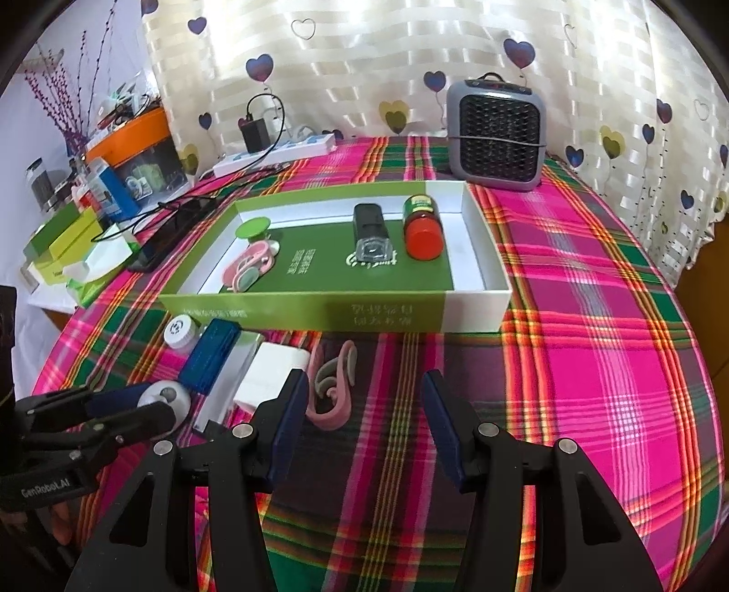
Determine whether the spot at [486, 179] is positioned farther from the camera than the spot at [193, 483]. True or false?
True
What's the distance to the spot at [247, 365] from the camera position in millimetres? Reply in plain English.
It's about 155 mm away.
I'm trying to figure out how much farther back the spot at [532, 264] is than the spot at [590, 353]. Any idea in millimetres? Reply in plain English.
Close to 59 mm.
Could you estimate how far the spot at [187, 180] is from the camera in millimetres? Reply in plain English.
About 531 mm from the camera.
